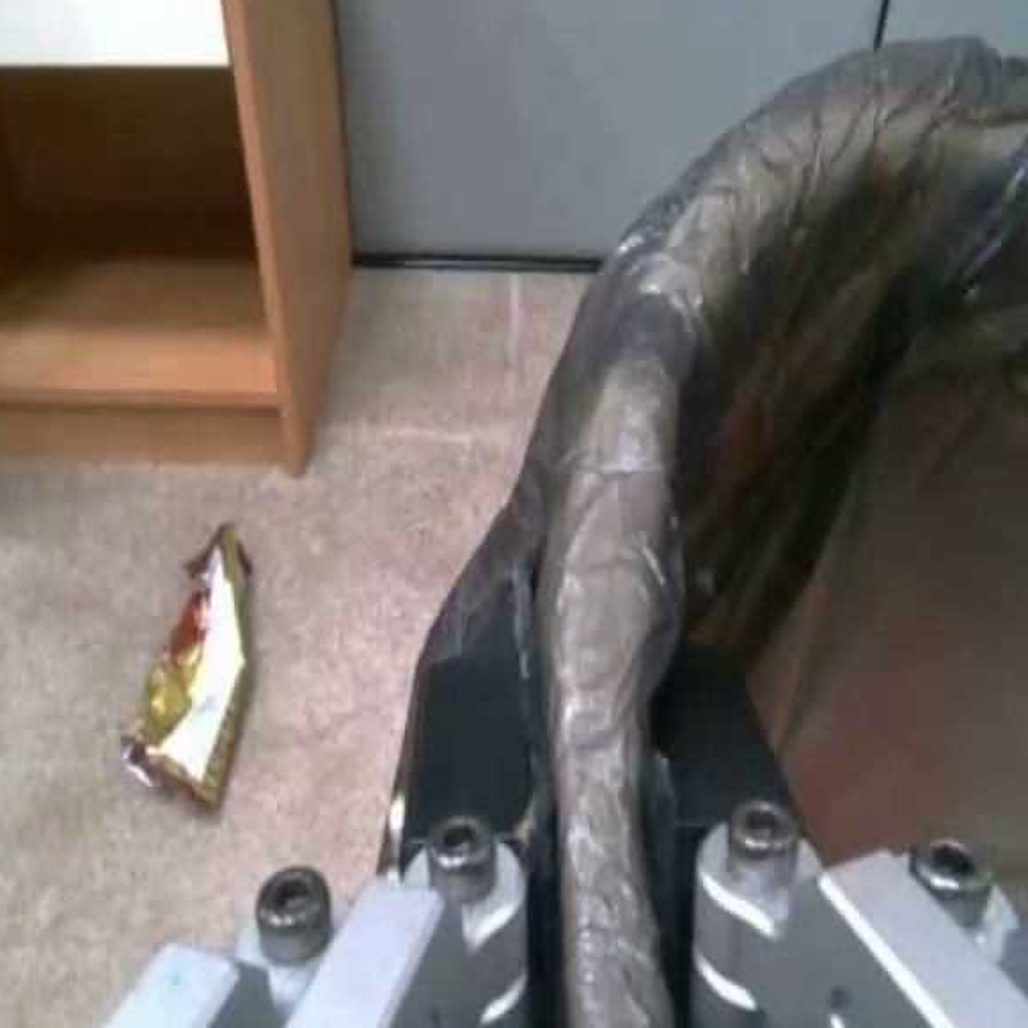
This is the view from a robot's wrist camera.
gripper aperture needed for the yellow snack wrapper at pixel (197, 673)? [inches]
About 2.8 in.
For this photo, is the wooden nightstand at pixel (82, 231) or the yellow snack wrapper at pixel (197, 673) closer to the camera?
The yellow snack wrapper.
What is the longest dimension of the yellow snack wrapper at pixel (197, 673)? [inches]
About 7.4 in.
